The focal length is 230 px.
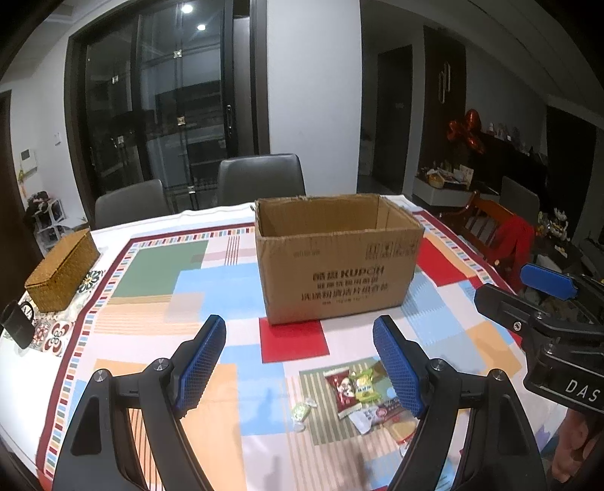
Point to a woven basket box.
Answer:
(62, 271)

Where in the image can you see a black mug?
[17,325]

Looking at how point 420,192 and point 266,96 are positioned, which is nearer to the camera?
point 266,96

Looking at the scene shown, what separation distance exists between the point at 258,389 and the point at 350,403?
4.59 inches

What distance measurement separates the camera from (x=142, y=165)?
127.0cm

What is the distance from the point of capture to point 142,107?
1.057 m

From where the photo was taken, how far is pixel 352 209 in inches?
16.19

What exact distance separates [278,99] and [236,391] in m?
1.414

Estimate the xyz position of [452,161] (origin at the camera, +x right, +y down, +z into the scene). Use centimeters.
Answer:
(184.0, -114.5, 217.0)

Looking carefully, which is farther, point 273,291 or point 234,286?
point 234,286

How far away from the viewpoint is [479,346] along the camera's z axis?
0.924ft

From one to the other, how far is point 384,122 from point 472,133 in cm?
137.4

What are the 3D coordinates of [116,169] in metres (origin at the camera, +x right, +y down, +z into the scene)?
(-1.407, -0.675, 1.275)

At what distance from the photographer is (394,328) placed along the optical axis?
0.320ft

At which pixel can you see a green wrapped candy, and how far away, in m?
[302, 410], 0.236 m

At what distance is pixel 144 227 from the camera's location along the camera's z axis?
0.651 m

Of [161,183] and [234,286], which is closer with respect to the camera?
[234,286]

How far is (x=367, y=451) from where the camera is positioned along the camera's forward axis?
0.188 m

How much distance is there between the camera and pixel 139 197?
73.7 centimetres

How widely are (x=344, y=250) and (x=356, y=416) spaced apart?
8.15 inches
